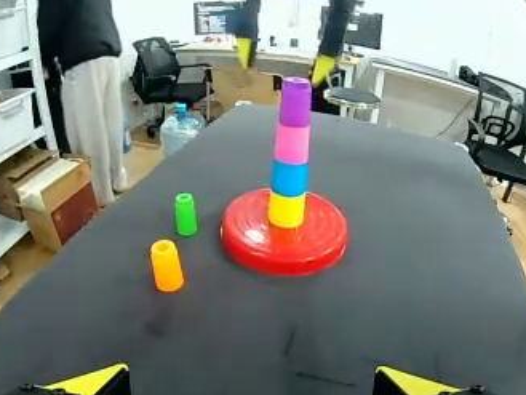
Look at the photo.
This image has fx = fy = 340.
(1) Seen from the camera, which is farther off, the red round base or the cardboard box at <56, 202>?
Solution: Of the red round base and the cardboard box at <56, 202>, the one farther from the camera is the cardboard box.
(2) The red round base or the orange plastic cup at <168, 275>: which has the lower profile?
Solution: The one that's less tall is the red round base.
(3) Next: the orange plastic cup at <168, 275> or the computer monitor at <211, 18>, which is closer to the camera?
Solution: Of the orange plastic cup at <168, 275> and the computer monitor at <211, 18>, the lower depth value goes to the orange plastic cup.
